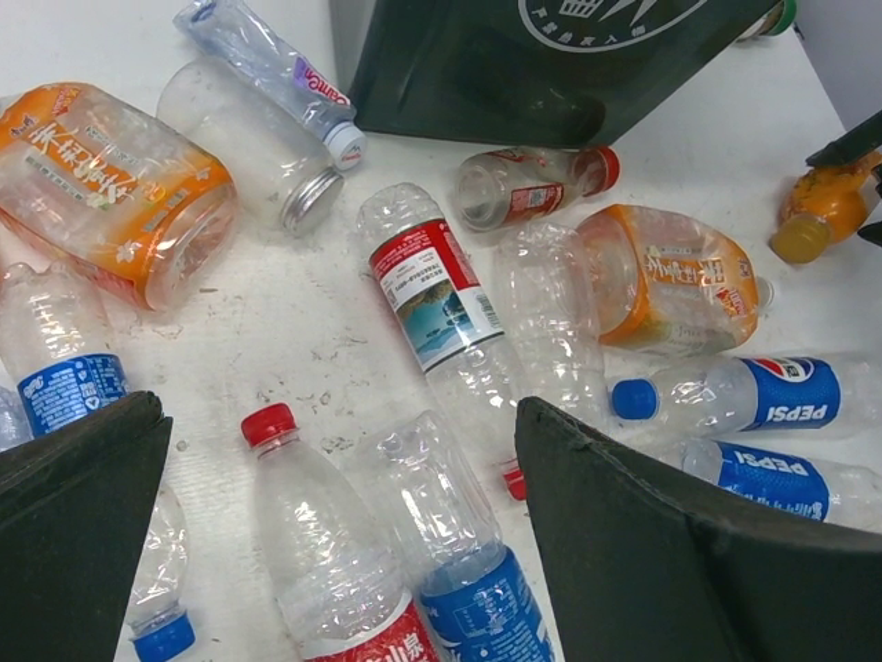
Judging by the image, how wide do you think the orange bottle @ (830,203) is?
~6.7 cm
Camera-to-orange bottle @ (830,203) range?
~53.4 cm
